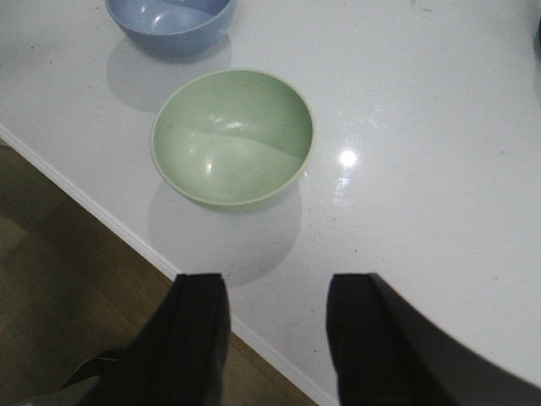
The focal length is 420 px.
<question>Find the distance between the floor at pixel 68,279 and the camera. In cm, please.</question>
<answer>112.5</answer>
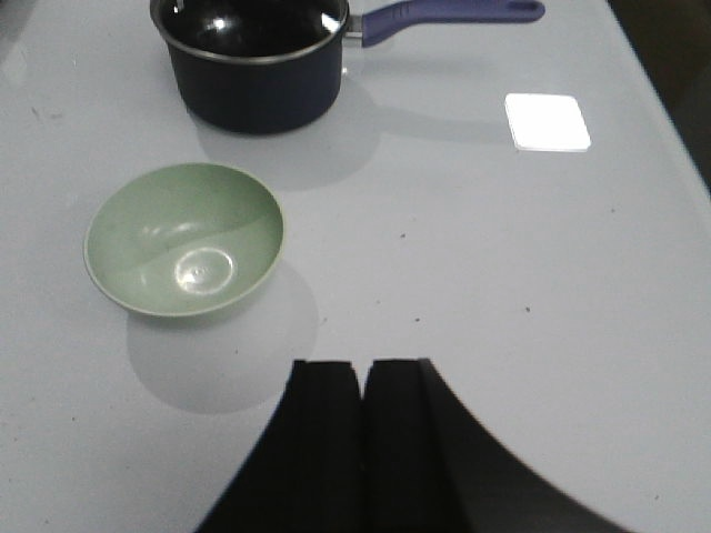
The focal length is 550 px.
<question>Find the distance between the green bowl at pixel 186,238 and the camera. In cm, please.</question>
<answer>45.3</answer>
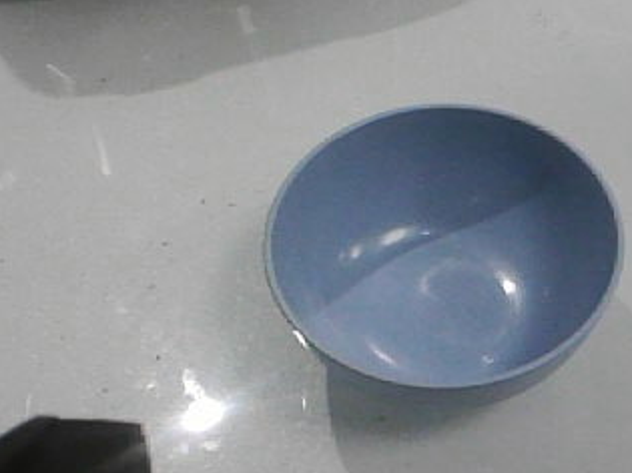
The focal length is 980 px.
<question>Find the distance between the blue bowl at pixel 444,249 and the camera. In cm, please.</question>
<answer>42.0</answer>
